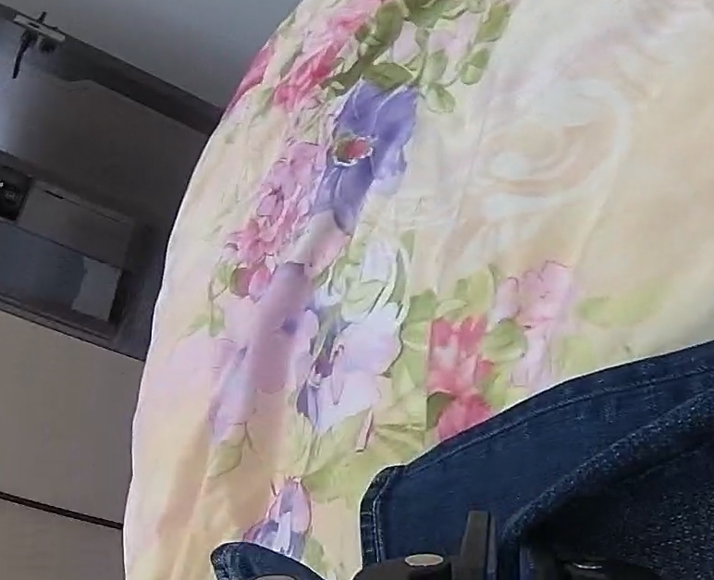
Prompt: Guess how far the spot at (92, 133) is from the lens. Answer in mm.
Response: 2083 millimeters.

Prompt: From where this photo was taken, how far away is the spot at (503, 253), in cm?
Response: 27.4 centimeters.

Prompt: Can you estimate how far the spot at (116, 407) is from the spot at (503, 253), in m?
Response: 1.463 meters.

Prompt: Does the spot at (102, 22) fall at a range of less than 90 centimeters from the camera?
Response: No.

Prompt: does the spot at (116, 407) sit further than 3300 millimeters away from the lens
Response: No.

